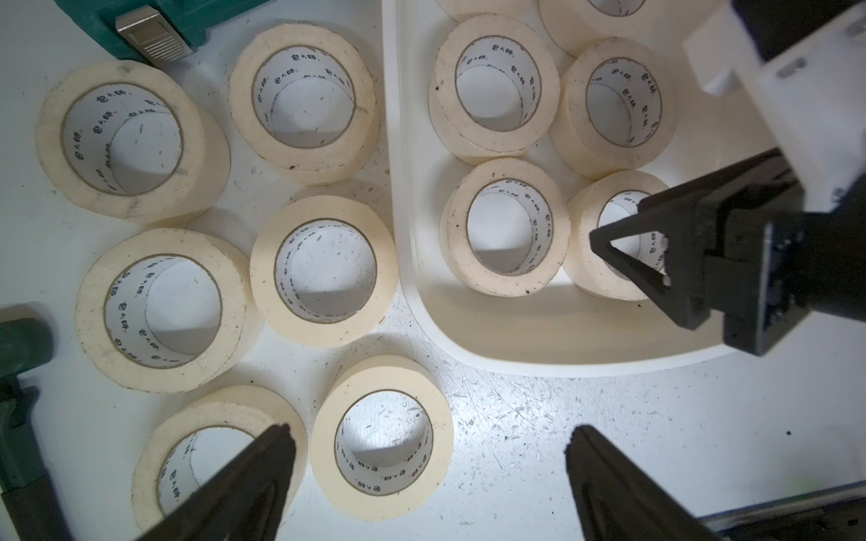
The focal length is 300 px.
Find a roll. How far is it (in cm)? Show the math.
Position in the image: (115, 98)
Endpoints: (110, 216), (158, 70)
Apparent span = sqrt((158 - 110)**2 + (216 - 70)**2) = 154 px
Actual span ~ 11.0 cm
Distance = focal length * actual span / apparent span = 300 * 11.0 / 154 = 21.4 cm
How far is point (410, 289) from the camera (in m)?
0.199
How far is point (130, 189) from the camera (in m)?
0.257
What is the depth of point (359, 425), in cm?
28.0
